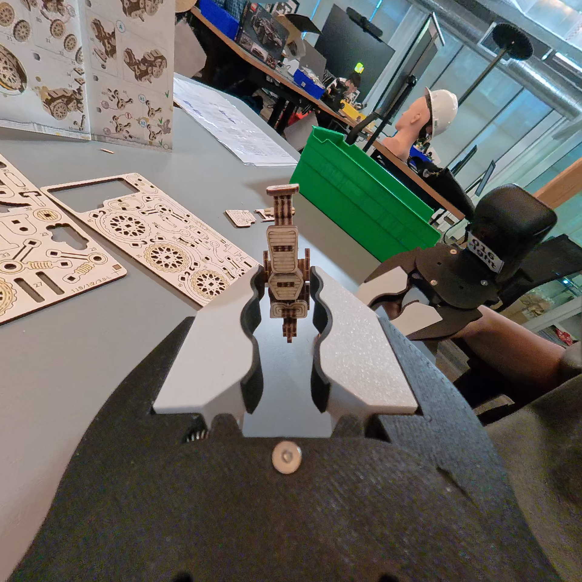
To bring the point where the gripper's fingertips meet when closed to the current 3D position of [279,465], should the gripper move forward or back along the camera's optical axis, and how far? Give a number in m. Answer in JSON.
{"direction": "back", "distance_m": 0.103}

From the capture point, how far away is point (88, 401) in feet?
0.41

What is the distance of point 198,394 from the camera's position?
66 millimetres

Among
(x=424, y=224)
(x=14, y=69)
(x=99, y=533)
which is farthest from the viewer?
(x=424, y=224)

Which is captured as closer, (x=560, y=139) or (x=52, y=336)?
(x=52, y=336)

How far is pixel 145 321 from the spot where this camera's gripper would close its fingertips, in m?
0.10

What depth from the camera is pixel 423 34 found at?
90.0 cm

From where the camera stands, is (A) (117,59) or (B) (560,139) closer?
(A) (117,59)

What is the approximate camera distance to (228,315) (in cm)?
9.4

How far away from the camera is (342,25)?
471.4cm

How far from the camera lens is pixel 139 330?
6.21 inches

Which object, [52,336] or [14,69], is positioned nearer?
[52,336]

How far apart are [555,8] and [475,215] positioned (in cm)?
564.9

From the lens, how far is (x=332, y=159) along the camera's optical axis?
0.41 metres

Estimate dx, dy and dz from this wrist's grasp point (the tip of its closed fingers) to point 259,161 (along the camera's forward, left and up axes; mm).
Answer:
(310, 61, 232)

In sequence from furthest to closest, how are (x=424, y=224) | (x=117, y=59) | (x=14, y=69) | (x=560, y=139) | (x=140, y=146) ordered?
(x=560, y=139), (x=424, y=224), (x=140, y=146), (x=117, y=59), (x=14, y=69)

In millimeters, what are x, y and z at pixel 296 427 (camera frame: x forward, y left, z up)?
(173, -4, -97)

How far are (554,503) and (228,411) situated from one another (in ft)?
0.89

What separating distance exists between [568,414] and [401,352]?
0.957ft

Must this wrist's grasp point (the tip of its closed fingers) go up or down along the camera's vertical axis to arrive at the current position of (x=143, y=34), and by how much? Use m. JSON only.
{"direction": "up", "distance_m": 0.240}

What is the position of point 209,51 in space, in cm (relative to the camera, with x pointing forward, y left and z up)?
(194.9, 65.4, 191.0)

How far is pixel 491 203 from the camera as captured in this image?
171 mm

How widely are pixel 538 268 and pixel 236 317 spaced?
95.56 inches

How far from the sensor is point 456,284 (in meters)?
0.23

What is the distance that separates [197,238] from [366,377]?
0.708ft

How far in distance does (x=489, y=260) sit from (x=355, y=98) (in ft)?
19.08

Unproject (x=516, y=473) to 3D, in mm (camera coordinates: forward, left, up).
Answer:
(213, -196, -159)
